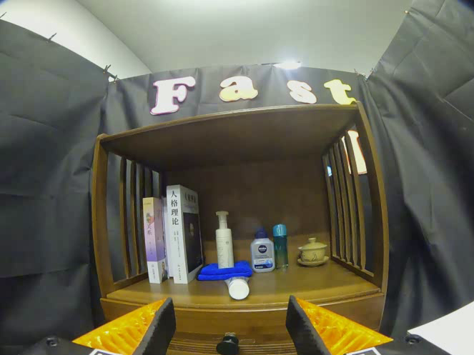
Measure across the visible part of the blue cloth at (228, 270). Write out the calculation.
True span ≈ 13.2 cm
Edges: (198, 273), (251, 268)
Span in the image = sqrt((251 - 198)^2 + (273 - 268)^2) = 53 px
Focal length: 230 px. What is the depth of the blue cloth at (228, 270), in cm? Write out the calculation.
Distance from the camera = focal length * true span / span in the image = 230 * 13.2 / 53 = 57.3 cm
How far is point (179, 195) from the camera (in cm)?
54.5
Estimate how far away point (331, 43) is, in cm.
189.5
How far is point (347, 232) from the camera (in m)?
0.532
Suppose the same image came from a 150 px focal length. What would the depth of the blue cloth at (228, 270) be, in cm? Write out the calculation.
Distance from the camera = focal length * true span / span in the image = 150 * 13.2 / 53 = 37.4 cm
